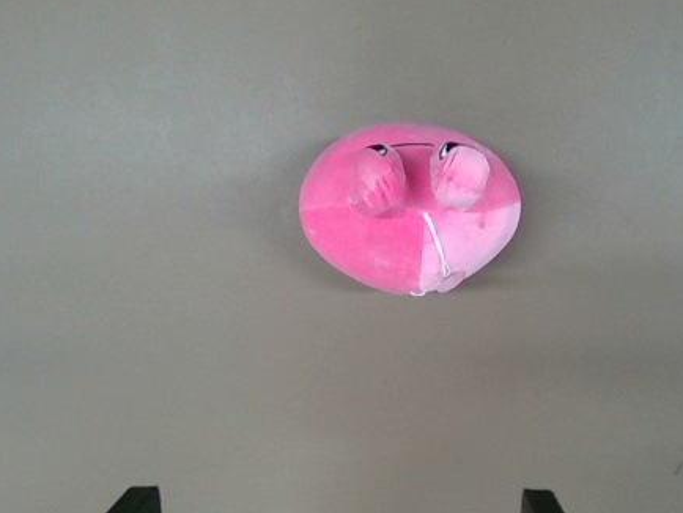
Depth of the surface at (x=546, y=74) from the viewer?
I'd say 23 inches.
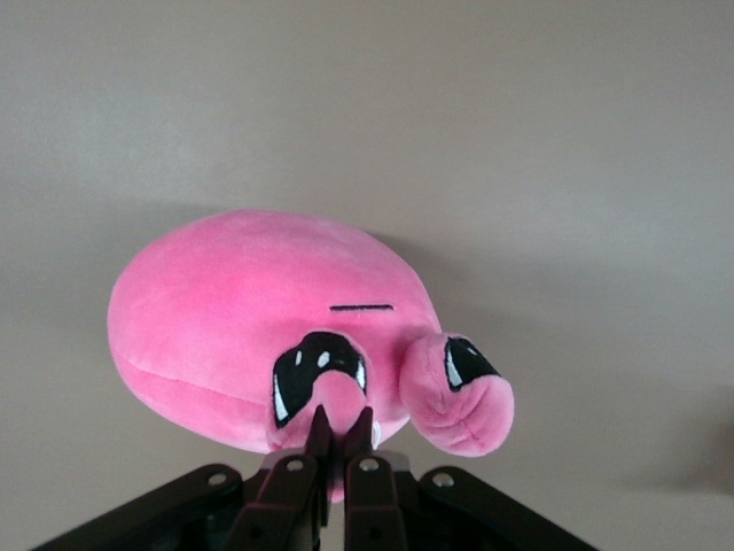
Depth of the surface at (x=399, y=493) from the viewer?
I'd say 4 inches.
